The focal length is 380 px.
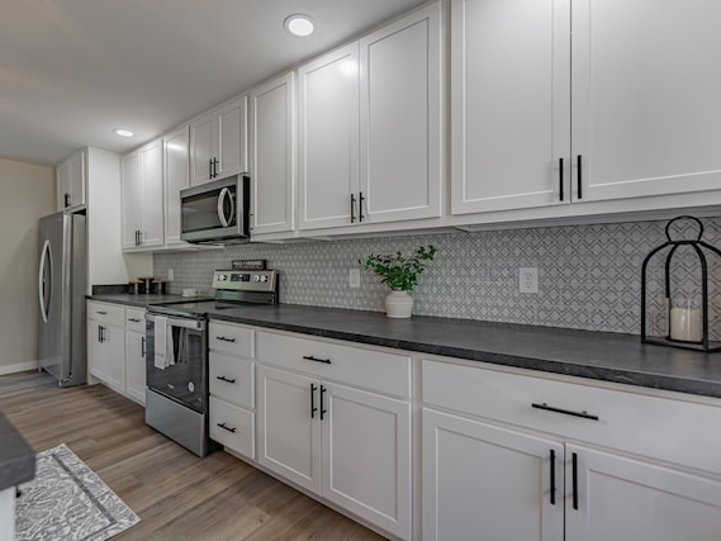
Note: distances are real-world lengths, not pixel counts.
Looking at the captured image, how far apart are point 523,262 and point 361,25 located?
1.43m

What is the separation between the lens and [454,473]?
4.45 ft

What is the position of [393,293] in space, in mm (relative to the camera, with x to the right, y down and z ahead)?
(178, 125, 2086)

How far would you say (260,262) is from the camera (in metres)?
2.93

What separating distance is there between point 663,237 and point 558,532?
113 centimetres

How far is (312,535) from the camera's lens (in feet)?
5.45

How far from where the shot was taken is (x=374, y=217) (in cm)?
192

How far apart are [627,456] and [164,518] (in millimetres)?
1913

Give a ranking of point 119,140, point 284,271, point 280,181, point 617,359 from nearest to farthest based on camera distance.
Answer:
point 617,359, point 280,181, point 284,271, point 119,140

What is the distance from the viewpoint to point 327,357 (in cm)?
171

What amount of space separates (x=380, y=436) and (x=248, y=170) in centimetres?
186

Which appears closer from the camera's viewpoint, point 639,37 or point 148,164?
point 639,37

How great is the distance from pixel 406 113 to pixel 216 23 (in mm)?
1059

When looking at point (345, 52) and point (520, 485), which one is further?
point (345, 52)

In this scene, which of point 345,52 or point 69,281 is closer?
point 345,52

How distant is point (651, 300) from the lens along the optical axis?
1.52 meters

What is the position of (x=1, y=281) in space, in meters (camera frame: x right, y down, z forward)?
(-3.99, 0.13, 4.06)

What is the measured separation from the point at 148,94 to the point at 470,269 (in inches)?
96.4

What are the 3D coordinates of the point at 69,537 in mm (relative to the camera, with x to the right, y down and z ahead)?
(-1278, 1171, 1610)

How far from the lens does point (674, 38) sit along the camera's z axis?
122 centimetres

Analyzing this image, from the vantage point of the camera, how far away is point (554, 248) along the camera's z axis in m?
1.73

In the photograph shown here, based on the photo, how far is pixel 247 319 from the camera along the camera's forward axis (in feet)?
6.69

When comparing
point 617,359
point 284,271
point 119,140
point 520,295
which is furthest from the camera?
point 119,140
